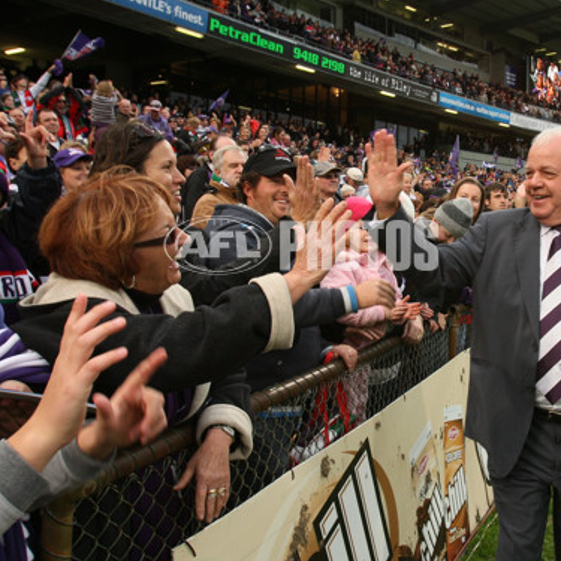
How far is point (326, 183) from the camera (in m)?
4.180
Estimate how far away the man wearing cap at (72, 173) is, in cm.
353.9
